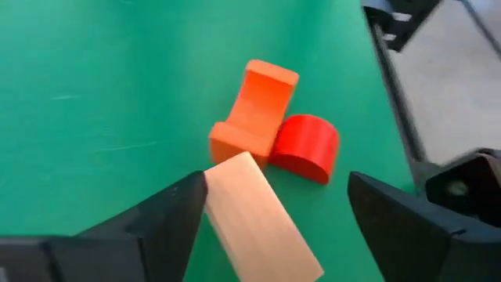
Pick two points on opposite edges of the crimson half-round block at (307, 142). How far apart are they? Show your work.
Real size: about 3.0 cm
Endpoints: (296, 173), (317, 117)
Size in pixels = sqrt((317 - 296)^2 + (173 - 117)^2) = 60 px
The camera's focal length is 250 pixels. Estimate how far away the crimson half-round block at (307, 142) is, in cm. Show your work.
Depth = focal length * real size / size in pixels = 250 * 3.0 / 60 = 12.5 cm
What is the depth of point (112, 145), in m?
0.130
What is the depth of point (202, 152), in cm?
13.4
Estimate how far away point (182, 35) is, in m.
0.174
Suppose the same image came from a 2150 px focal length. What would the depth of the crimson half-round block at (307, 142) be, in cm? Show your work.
Depth = focal length * real size / size in pixels = 2150 * 3.0 / 60 = 107.5 cm
